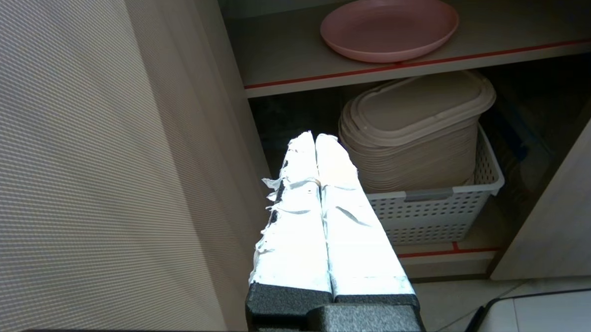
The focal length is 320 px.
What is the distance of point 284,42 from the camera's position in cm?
53.8

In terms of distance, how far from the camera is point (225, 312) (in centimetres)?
31.1

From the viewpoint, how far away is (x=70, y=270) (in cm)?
14.7

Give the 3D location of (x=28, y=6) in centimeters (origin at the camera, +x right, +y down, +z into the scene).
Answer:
(-11.4, -6.8, 13.4)

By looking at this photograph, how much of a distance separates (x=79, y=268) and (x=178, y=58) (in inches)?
6.57

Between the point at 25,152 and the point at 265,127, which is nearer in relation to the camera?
the point at 25,152

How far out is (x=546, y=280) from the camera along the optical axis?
26.73 inches

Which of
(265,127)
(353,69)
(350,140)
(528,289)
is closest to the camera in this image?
(353,69)

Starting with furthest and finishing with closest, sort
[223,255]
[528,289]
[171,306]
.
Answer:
[528,289], [223,255], [171,306]

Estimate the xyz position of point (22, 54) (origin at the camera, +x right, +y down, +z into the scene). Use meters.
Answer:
(-0.114, -0.047, 0.131)

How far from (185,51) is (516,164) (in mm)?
631

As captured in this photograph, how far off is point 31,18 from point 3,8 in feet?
0.036

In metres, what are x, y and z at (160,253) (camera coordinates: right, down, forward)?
(-0.091, 0.059, 0.214)

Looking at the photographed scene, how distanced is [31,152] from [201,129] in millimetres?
156

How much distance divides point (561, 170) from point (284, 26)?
477 millimetres

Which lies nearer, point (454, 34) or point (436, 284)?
point (454, 34)

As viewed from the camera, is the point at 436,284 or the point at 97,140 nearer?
the point at 97,140

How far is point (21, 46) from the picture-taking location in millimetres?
130

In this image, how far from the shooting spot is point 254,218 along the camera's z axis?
42.6 cm

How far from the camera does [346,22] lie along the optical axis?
0.539m

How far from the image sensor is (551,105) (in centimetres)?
61.9

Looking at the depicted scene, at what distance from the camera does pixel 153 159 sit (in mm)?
213

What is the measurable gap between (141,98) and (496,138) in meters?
0.680
